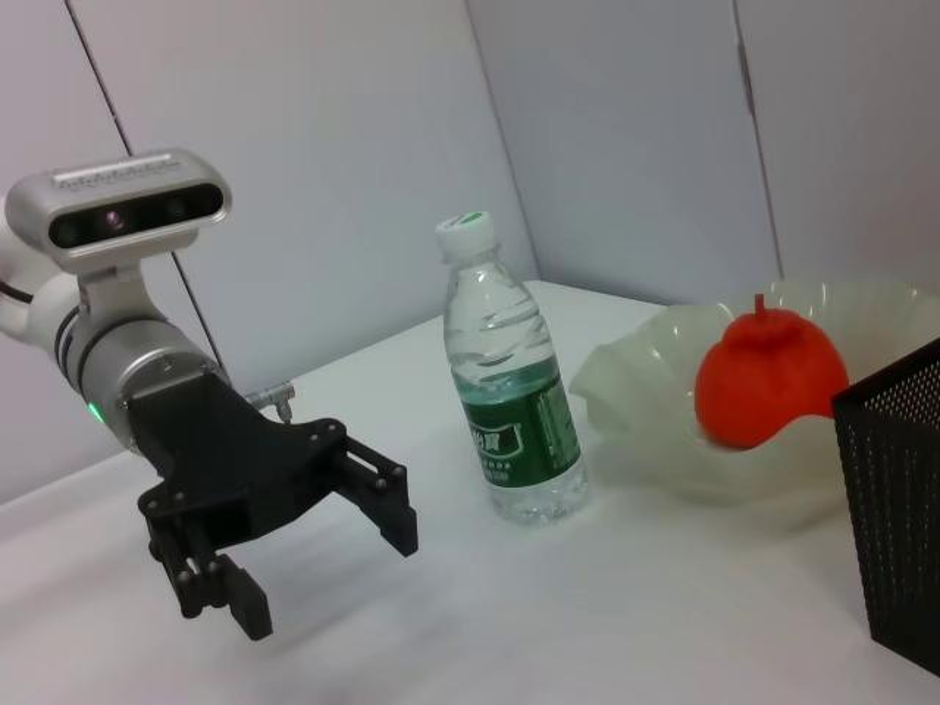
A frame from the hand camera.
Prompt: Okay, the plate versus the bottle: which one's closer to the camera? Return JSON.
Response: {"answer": "bottle"}

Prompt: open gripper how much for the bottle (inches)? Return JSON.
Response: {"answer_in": 2.3}

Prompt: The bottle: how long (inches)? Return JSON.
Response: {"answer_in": 7.1}

